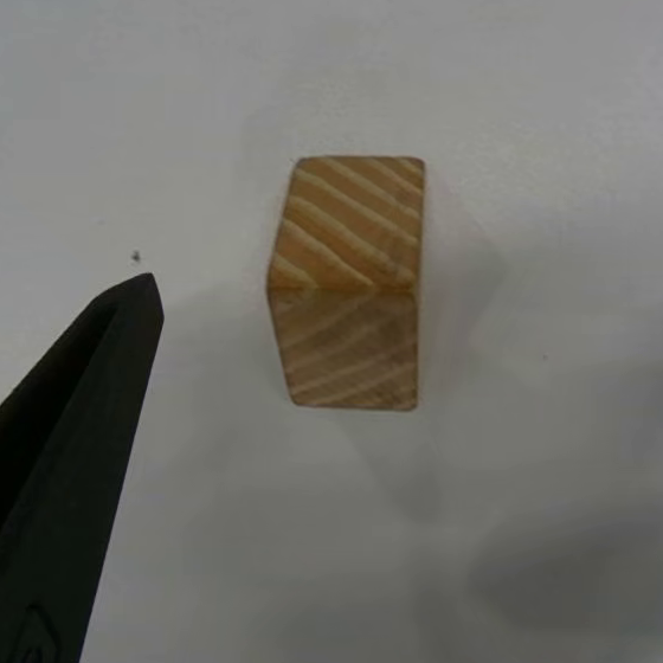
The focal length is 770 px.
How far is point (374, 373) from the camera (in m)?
0.139
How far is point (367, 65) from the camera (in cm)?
14.4
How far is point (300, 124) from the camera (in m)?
0.146
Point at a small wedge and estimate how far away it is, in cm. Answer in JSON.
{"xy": [349, 281], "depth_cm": 12.4}
